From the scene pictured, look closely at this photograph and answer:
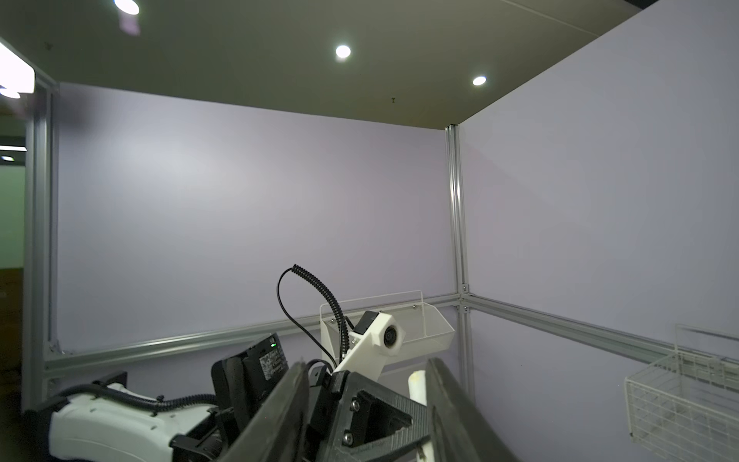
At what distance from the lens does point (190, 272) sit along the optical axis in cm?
61.8

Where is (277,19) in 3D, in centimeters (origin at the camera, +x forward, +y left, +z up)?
(170.0, 57.5, 126.4)

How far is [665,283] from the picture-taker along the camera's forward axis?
436mm

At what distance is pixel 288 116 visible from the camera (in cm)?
73.1

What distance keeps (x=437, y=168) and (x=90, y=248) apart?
0.937 metres

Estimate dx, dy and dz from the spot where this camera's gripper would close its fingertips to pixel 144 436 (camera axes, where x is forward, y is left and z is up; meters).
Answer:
(0.179, 0.234, -0.157)

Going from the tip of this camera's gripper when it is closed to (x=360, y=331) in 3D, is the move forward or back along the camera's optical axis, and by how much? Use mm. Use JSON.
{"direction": "forward", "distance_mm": 189}

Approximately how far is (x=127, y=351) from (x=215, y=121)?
0.530 meters

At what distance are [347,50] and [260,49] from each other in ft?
2.131

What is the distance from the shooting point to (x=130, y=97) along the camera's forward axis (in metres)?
0.605

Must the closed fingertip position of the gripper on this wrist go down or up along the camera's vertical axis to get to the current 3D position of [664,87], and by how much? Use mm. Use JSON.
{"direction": "up", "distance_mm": 262}

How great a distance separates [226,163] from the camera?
66.5cm

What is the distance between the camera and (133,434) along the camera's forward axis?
0.278m

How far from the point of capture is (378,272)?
789mm

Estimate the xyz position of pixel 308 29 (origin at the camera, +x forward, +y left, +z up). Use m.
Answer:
(1.811, 0.392, 1.279)

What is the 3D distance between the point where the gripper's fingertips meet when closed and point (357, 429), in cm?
13.7

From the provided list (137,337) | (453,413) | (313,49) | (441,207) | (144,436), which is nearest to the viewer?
(453,413)

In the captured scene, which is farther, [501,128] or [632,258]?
[501,128]

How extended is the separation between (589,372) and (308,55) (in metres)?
2.317

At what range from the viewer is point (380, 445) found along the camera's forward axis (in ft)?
0.573

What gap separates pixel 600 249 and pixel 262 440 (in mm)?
674

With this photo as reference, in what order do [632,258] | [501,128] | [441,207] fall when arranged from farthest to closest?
[441,207], [501,128], [632,258]

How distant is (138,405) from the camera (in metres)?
0.311

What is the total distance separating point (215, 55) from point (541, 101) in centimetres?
215.5

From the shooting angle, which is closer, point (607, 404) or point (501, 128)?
point (607, 404)

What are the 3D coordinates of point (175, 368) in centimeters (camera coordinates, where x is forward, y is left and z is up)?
(60.0, 43.8, -30.9)

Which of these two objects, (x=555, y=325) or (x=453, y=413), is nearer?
(x=453, y=413)
